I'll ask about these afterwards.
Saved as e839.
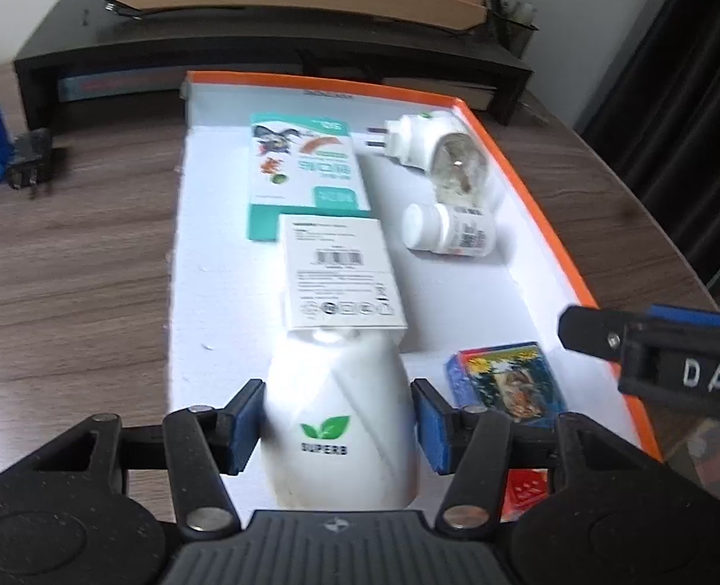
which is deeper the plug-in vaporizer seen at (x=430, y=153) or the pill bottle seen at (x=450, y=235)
The plug-in vaporizer.

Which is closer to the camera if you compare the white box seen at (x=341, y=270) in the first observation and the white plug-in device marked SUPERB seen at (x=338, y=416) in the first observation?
The white plug-in device marked SUPERB.

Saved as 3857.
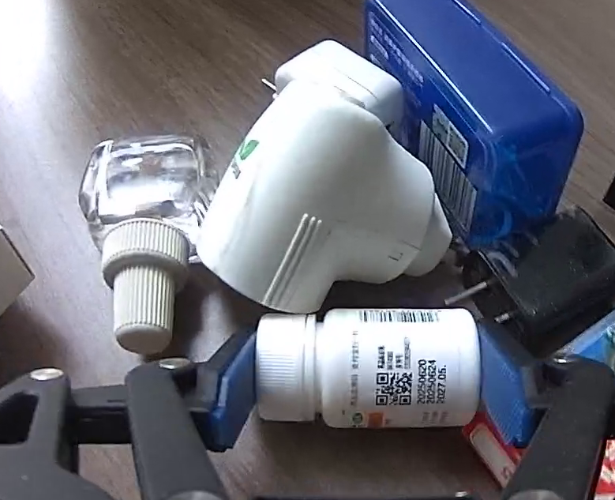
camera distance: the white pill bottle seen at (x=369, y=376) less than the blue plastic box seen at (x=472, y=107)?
Yep.

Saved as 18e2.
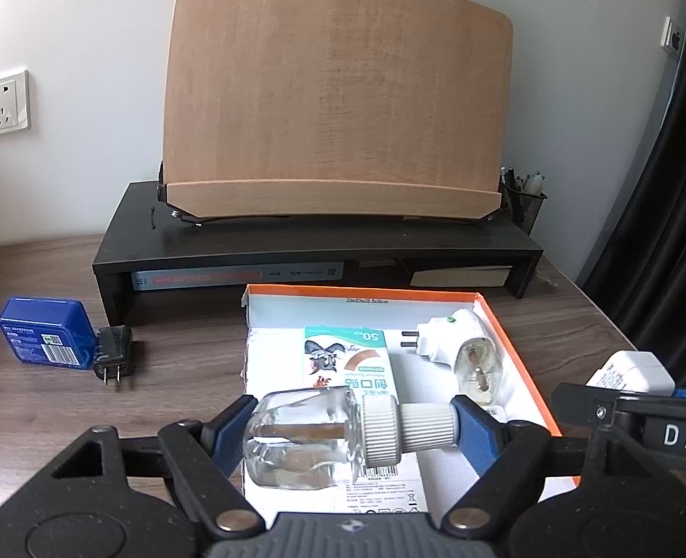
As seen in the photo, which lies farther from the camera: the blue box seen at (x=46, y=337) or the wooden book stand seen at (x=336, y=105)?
The wooden book stand.

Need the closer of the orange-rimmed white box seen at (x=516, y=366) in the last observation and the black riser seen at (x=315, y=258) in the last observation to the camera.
The orange-rimmed white box.

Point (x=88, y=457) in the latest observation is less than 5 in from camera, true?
Yep.

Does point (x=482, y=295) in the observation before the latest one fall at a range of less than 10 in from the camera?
Yep.

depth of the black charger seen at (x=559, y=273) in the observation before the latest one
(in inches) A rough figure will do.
Approximately 7 in.

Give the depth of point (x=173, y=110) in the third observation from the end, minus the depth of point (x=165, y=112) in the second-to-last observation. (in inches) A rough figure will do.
3 in.

